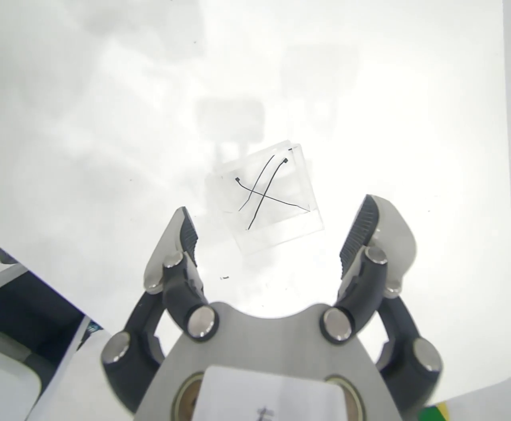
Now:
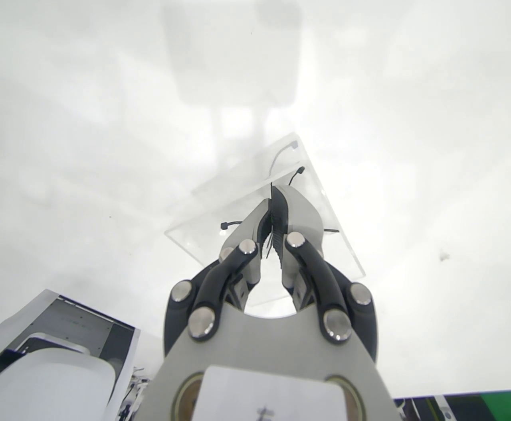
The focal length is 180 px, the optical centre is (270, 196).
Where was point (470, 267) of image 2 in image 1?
hidden
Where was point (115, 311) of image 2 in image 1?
[81, 293]
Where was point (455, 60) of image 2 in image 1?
[357, 116]
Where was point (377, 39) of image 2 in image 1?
[322, 101]
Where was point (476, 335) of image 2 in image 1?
hidden
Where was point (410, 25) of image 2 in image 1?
[336, 98]
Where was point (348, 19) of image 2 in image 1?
[310, 90]
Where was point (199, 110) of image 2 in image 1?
[226, 116]
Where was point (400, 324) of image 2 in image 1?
hidden
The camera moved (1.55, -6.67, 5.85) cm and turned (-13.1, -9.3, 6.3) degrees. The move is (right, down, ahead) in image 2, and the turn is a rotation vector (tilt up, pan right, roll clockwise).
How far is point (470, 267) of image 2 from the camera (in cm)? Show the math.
Match in image 1: hidden, so can't triangulate
Estimated depth ≈ 16.7 cm
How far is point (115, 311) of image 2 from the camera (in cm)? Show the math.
Match in image 1: (81, 293)
Lens distortion: small
Corrected for the turn = (81, 293) rotated by (13.1, 9.3, -6.3) degrees = (154, 251)
Shift in y = 251 - 311 = -60 px
Pixels from centre = 251 - 196 = 55 px
Depth = (focal length * move down - pixels from centre * move ahead) / shift = (180 * (-6.67) - 55 * 5.85) / (-60) = (-1200.6 - 321.75) / (-60) = -1522.35 / (-60) = 25.4 cm
